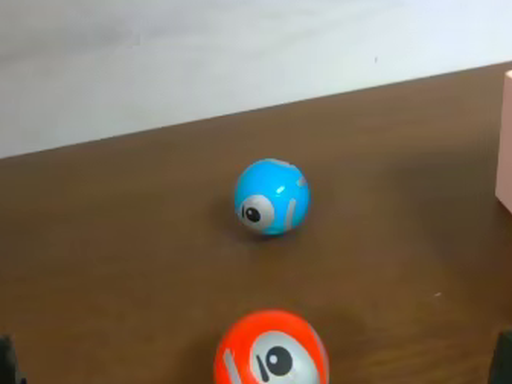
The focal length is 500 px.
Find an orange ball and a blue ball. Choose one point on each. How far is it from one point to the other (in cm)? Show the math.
Orange ball: pixel (270, 357), depth ≈ 22.9 cm
Blue ball: pixel (270, 189), depth ≈ 36.9 cm
Offset across the image ≈ 7.6 cm
Depth offset = 36.9 − 22.9 = 14.0 cm
Total distance = √(offset across the image² + depth offset²) = √(7.6² + 14.0²) = 15.9 cm
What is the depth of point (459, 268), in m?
0.330
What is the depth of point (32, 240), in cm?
46.0
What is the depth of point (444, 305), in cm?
30.6
